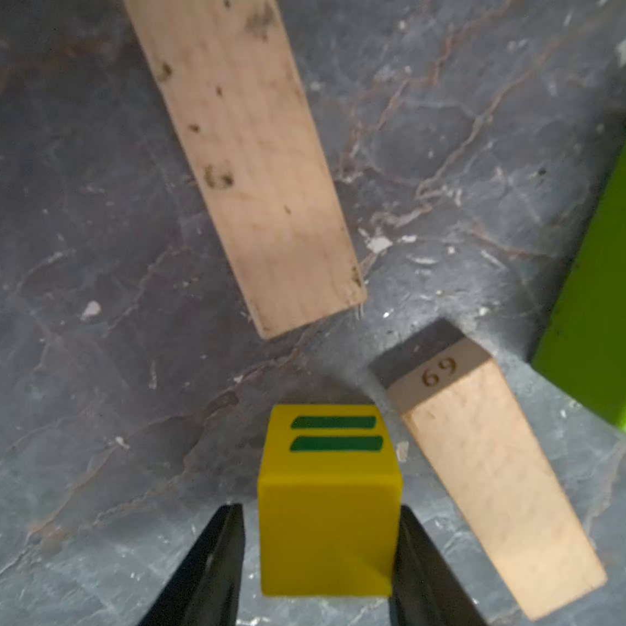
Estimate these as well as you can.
[request] I need the width of the yellow block at [328, 483]. Give it in cm. Return JSON.
[reply] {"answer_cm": 3}
[request] How far away from the viewer does the yellow block at [328, 483] sit? Give it in cm. Return JSON.
[reply] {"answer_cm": 7}
